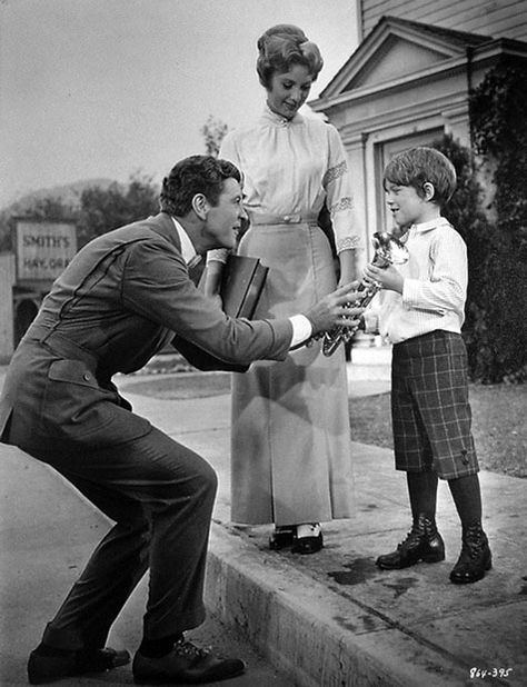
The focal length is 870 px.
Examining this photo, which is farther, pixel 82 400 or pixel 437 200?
pixel 437 200

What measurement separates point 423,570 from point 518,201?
4.05 ft

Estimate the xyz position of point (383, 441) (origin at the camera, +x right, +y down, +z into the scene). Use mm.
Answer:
(669, 550, 4879)

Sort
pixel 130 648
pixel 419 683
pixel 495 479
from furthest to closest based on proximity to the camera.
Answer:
1. pixel 495 479
2. pixel 130 648
3. pixel 419 683

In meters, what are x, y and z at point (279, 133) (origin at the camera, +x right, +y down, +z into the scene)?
(0.05, -0.65, 2.71)

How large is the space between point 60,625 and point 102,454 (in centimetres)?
49

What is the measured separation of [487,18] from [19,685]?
7.27 feet

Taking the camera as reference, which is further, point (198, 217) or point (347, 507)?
point (347, 507)

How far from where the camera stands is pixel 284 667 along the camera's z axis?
223cm

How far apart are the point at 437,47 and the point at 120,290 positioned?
152cm

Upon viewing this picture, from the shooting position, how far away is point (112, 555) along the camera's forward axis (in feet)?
7.39

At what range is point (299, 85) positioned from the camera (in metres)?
2.65

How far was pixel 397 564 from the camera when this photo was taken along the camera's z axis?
2.53 meters

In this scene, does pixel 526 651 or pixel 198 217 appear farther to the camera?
pixel 198 217

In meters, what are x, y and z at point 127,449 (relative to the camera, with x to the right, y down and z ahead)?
(-0.33, 0.25, 2.09)

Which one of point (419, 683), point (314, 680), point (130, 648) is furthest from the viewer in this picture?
point (130, 648)

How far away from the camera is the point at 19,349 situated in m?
2.18

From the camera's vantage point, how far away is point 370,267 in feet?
7.84

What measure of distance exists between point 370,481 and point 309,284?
4.53ft

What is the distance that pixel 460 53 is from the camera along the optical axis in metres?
2.85

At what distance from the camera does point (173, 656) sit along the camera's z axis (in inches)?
83.8

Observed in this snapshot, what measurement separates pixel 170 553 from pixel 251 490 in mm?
731

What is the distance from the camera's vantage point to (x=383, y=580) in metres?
2.43
